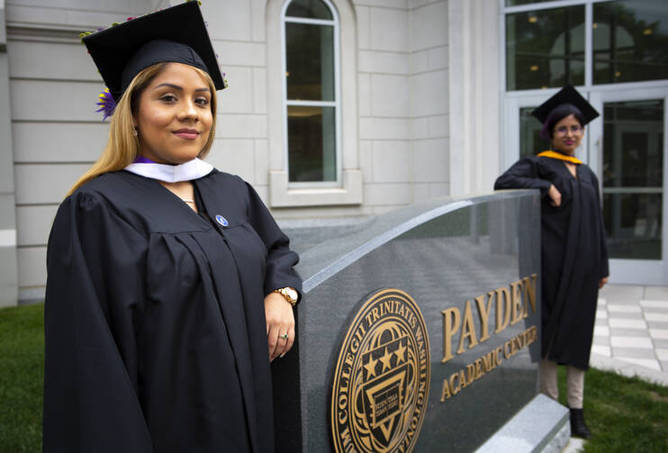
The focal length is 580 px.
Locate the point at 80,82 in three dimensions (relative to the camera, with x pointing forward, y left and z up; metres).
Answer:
(7.13, 3.10, 1.76)

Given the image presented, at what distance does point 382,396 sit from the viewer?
2.24 metres

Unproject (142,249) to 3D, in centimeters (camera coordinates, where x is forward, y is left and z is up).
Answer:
(149, 49, -6)

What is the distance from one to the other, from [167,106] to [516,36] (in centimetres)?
760

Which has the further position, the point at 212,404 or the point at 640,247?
the point at 640,247

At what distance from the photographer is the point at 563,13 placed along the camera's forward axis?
813 cm

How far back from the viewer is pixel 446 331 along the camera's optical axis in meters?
2.65

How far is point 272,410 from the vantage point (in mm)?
1792

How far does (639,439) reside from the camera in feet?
11.9

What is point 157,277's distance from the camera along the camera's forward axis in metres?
1.50

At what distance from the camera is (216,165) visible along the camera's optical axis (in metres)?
6.90

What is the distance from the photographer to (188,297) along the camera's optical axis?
5.08 feet

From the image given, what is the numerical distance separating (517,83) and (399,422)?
6.98 meters

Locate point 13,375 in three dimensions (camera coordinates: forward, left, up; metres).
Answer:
(4.30, 2.36, -1.10)

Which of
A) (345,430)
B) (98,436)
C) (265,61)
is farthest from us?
(265,61)

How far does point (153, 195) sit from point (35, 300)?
20.8ft

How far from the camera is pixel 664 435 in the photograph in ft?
12.1

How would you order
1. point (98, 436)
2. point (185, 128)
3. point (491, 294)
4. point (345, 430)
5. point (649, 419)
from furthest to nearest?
point (649, 419)
point (491, 294)
point (345, 430)
point (185, 128)
point (98, 436)

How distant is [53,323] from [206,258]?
409mm

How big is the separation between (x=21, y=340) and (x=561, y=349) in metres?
4.49

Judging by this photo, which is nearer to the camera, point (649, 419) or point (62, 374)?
point (62, 374)

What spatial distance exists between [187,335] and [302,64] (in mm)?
6316

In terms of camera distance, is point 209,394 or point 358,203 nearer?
point 209,394
